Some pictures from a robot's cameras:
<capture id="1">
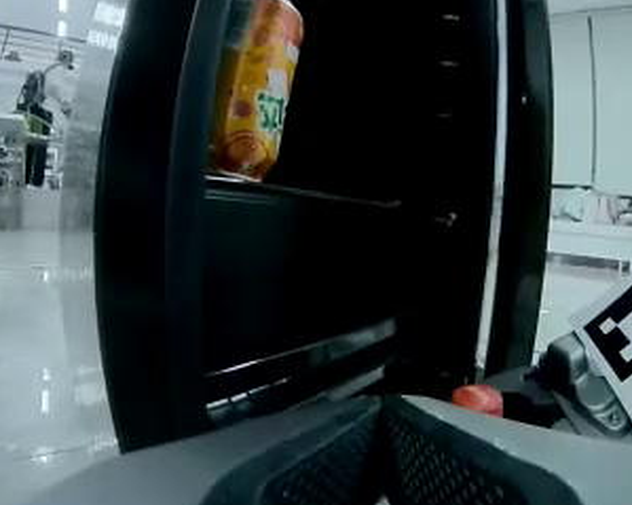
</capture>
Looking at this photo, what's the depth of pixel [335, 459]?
3 inches
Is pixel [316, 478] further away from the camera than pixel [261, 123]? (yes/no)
No
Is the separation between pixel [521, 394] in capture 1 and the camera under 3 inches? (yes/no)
No
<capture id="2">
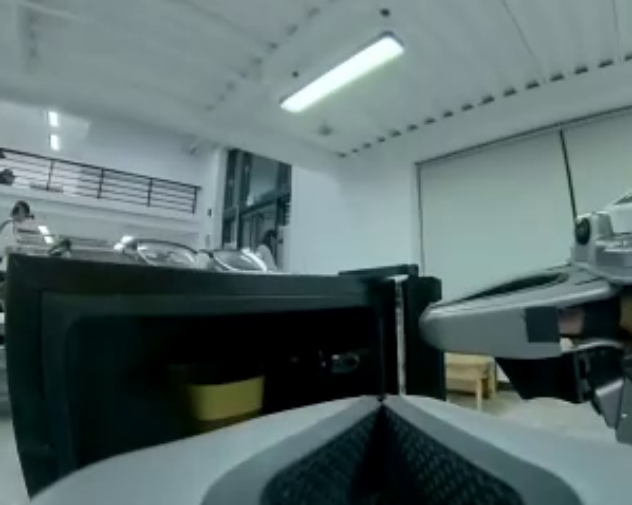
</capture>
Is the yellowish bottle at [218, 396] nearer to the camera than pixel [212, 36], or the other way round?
The yellowish bottle at [218, 396]
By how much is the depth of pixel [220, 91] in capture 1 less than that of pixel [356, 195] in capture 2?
153 inches
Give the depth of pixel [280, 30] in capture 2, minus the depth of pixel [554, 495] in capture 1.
82 inches
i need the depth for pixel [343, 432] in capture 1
3 inches
